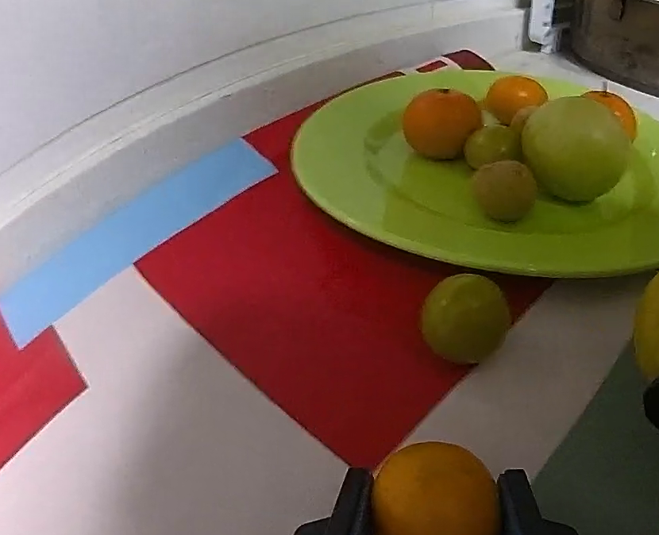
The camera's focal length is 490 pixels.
Q1. What distance is the green plate @ column 362, row 194 from the camera at? Report lengths in metres. Tell me briefly.
A1. It's 0.209 m away.

Q2. Next, the distance between the patterned mat @ column 251, row 329 and the green plate @ column 362, row 194. Report lengths in metres. Tell me briefly.
A2. 0.075 m

Q3. am i right that the point at column 317, row 474 is further from camera than the patterned mat @ column 251, row 329
Answer yes or no.
A3. No.

Q4. distance from the point at column 80, row 511 to the point at column 58, row 263? Report lengths in metres. Tell me briefly.
A4. Close to 0.129 m.

Q5. How far off is the point at column 583, row 40 from whoever took this picture? Report lengths in metres. Tell me briefly.
A5. Somewhere near 0.378 m.

Q6. Give me the depth of the point at column 469, row 198. Report lengths in metres. Tell me briefly.
A6. I'd estimate 0.216 m.

